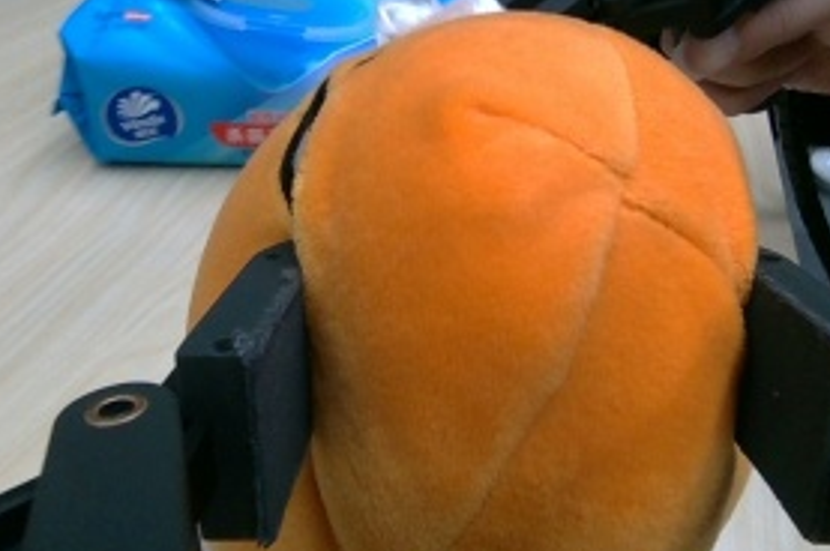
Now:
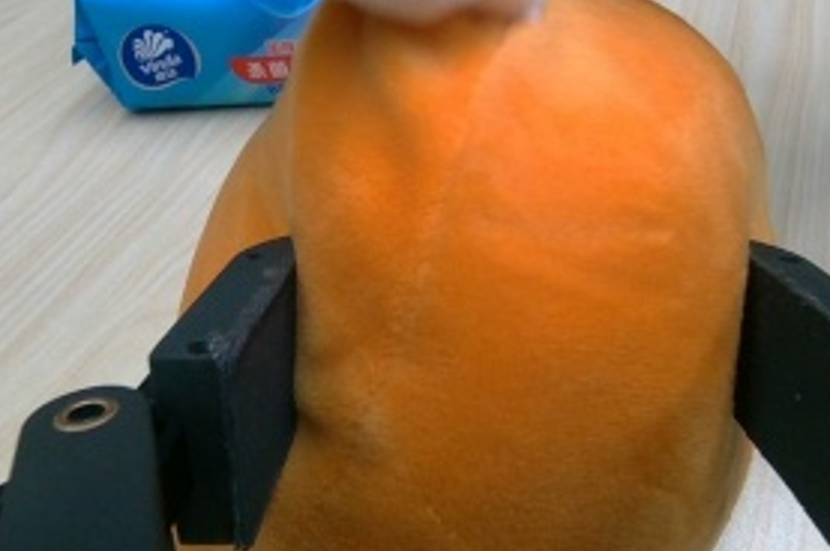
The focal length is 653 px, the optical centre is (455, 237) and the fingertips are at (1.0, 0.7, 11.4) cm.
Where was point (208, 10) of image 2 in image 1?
[196, 79]
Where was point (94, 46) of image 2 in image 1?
[77, 101]
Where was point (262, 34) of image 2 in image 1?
[245, 104]
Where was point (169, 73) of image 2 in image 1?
[150, 131]
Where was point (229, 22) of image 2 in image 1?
[215, 91]
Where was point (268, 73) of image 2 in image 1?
[245, 138]
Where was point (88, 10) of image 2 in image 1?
[80, 68]
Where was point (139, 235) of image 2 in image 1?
[119, 278]
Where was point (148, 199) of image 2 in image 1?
[125, 246]
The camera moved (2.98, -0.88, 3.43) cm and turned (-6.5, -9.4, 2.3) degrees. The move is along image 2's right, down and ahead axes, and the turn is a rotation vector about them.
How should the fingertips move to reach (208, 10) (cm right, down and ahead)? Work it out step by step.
In image 1: (196, 79)
Lens distortion: small
Corrected for the turn = (196, 79) rotated by (6.5, 9.4, -2.3) degrees = (300, 17)
Shift in x = 300 - 208 = 92 px
Pixels from centre = 300 - 455 = -155 px
Depth = (focal length · move right - pixels from centre · move ahead) / shift = (653 · 2.98 - (-155) · 3.43) / 92 = (1945.94 - (-531.65)) / 92 = 2477.59 / 92 = 26.9 cm
Right of the camera = (x - centre x) · depth / focal length = (208 - 455) · 26.9 / 653 = -10.2 cm
Down from the camera = (y - centre y) · depth / focal length = (10 - 237) · 26.9 / 653 = -9.4 cm
Offset = (right, down, depth) - fingertips = (-10.2, -9.4, 26.9) - (1.0, 0.7, 11.4) = (-11.2, -10.1, 15.5) cm
Would closing now pinch that exact spot? no
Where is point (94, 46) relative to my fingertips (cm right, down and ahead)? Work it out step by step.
In image 1: (77, 101)
Lens distortion: small
Corrected for the turn = (77, 101) rotated by (6.5, 9.4, -2.3) degrees = (194, 48)
Shift in x = 194 - 94 = 100 px
Pixels from centre = 194 - 455 = -261 px
Depth = (focal length · move right - pixels from centre · move ahead) / shift = (653 · 2.98 - (-261) · 3.43) / 100 = (1945.94 - (-895.23)) / 100 = 2841.17 / 100 = 28.4 cm
Right of the camera ≈ -15.9 cm
Down from the camera ≈ -8.4 cm
Offset = (right, down, depth) - fingertips = (-15.9, -8.4, 28.4) - (1.0, 0.7, 11.4) = (-16.9, -9.1, 17.0) cm
Would closing now pinch that exact spot? no
